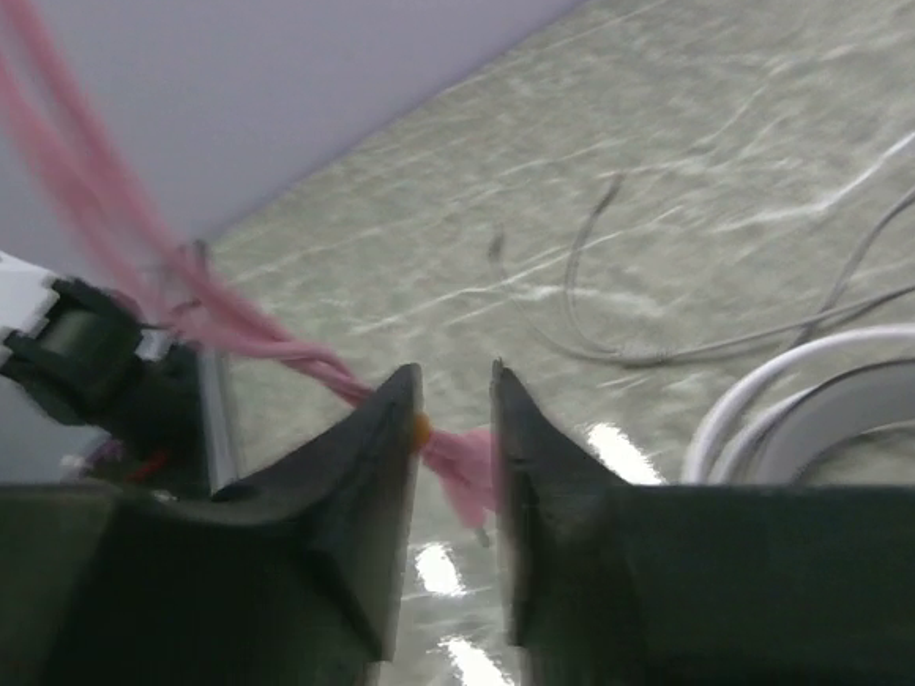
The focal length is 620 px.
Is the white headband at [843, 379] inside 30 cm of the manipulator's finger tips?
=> Yes.
